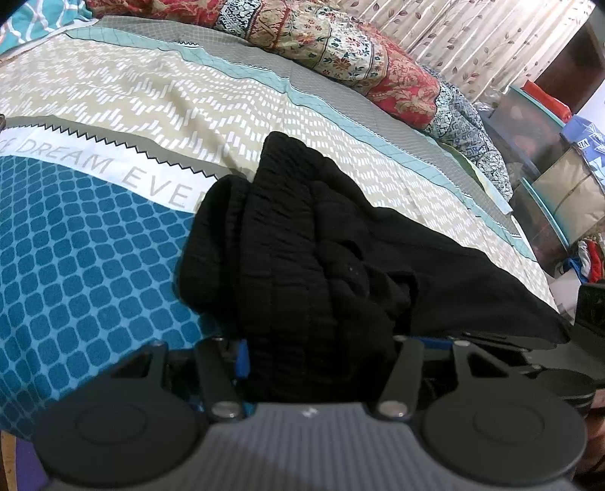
Question: Tell me if pixel x=191, y=120 is beyond 0.5 metres from the camera. Yes or no?
Answer: No

Question: Is pixel x=464, y=193 nearer than 0.3 metres to the camera or not? Yes or no?
Answer: No

Question: Distance, pixel x=161, y=40 to pixel x=207, y=288?
Answer: It comes to 0.512 metres.

